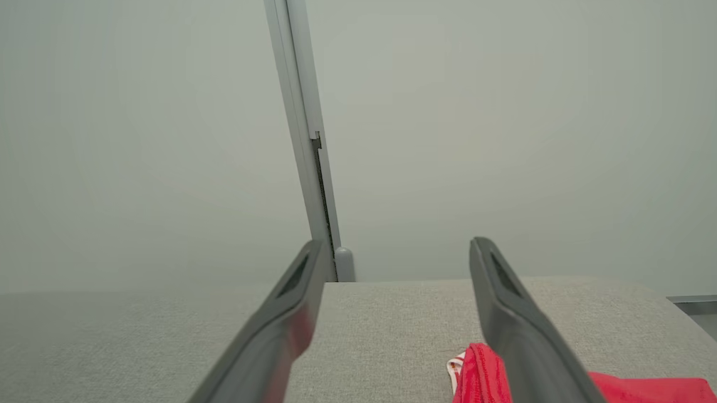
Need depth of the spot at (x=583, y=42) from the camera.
~23 in
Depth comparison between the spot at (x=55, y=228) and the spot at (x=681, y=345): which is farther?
the spot at (x=55, y=228)
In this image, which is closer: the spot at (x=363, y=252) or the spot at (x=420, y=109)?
the spot at (x=420, y=109)
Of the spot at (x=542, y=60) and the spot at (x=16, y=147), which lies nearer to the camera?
the spot at (x=542, y=60)
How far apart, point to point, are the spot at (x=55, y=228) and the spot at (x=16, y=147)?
~8 in
